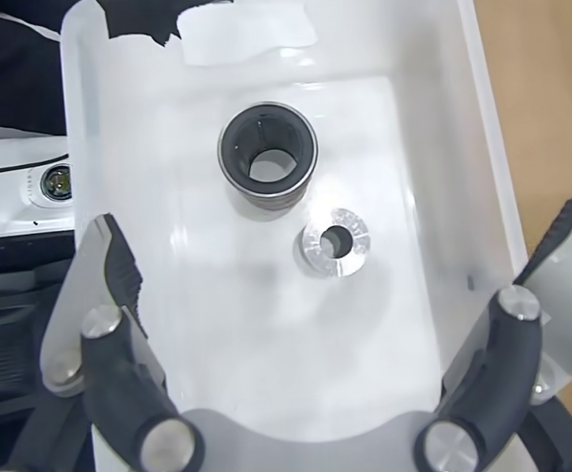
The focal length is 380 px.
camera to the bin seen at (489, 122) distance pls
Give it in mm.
164 millimetres
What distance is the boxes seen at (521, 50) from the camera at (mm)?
257 millimetres
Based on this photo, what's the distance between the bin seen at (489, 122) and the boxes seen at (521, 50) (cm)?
15 centimetres
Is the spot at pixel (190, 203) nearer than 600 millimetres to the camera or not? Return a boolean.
true
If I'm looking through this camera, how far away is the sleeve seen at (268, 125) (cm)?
20 centimetres
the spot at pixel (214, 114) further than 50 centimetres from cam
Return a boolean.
false
